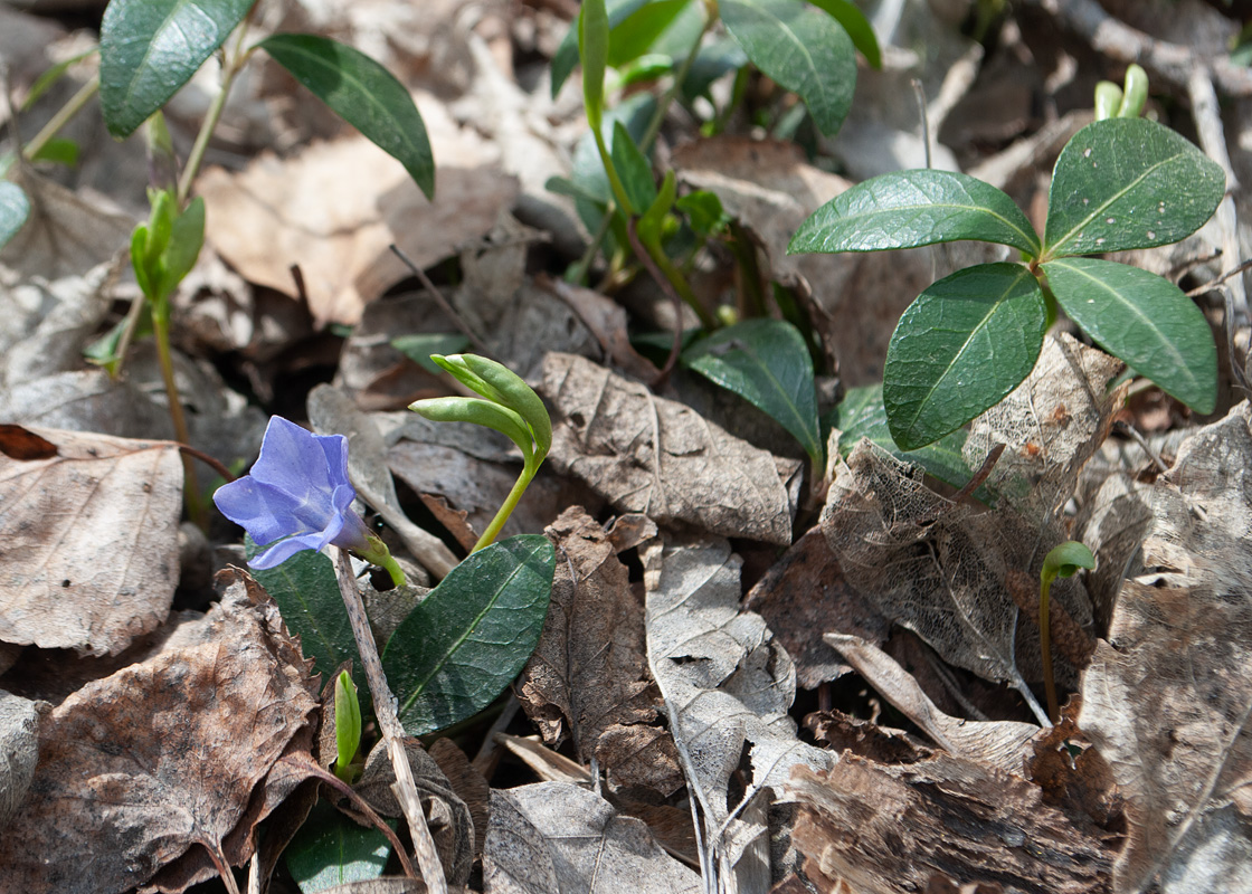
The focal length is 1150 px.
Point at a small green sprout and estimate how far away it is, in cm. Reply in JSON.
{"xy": [494, 415], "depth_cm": 19.4}
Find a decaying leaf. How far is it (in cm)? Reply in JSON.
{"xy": [720, 692], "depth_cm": 20.2}
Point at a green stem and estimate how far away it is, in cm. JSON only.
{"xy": [176, 408], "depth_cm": 25.0}
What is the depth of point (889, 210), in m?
0.20
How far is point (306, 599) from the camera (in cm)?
20.3
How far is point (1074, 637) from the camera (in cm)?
20.7
